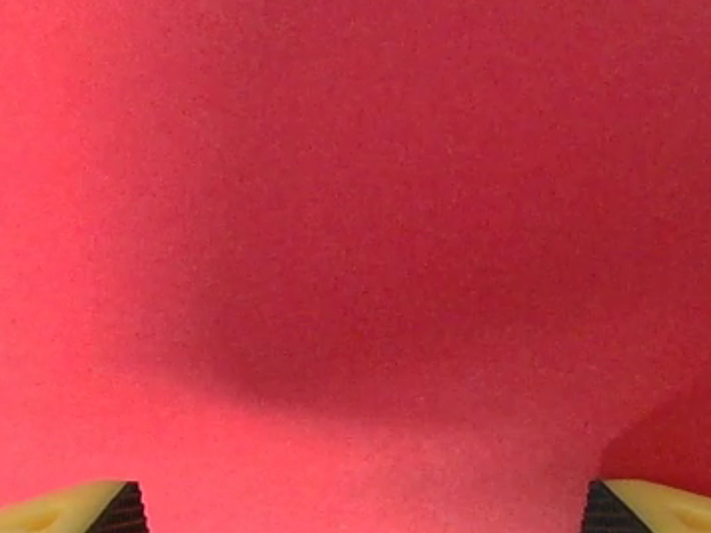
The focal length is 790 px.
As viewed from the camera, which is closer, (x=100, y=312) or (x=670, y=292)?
(x=670, y=292)

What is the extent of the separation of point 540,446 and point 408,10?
0.053 meters

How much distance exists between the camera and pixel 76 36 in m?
0.105

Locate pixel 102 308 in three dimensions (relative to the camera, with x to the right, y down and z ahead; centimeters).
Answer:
(-3.6, 0.6, 11.3)

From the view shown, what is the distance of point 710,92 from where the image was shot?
0.259 ft

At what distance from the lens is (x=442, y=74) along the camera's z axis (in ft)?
0.287

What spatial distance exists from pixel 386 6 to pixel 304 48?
0.037 ft

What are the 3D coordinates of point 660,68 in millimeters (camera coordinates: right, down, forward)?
(32, -21, 80)

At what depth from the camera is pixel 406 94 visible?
9.0 cm

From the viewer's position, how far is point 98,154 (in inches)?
4.23

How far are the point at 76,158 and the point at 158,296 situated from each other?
2.2 centimetres

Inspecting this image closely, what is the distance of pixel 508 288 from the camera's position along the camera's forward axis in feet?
0.299

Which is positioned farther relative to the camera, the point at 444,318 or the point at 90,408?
the point at 90,408

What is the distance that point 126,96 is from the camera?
10.4cm

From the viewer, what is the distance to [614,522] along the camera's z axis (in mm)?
86

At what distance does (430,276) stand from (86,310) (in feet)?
0.172

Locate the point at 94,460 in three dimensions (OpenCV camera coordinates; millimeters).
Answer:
(-39, 29, 121)

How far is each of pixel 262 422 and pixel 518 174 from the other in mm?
48

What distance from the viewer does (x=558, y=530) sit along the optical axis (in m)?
0.097

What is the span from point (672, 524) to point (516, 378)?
23mm

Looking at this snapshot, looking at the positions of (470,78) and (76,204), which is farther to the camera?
(76,204)
